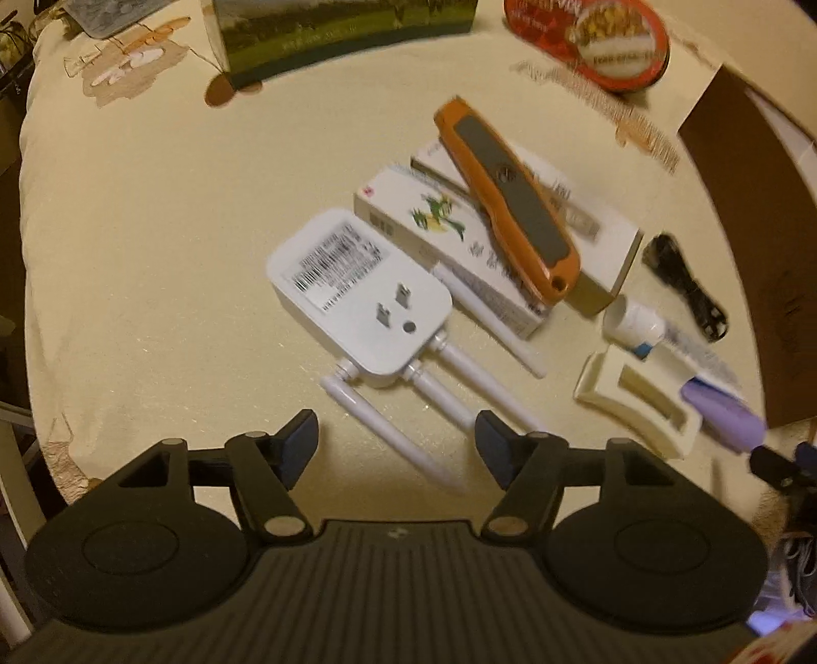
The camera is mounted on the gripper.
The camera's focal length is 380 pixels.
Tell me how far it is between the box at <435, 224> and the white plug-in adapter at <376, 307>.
around 6.2cm
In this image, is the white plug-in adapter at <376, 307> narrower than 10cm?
yep
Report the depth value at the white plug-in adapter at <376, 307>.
around 18.0cm
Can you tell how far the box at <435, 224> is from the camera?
around 20.5cm
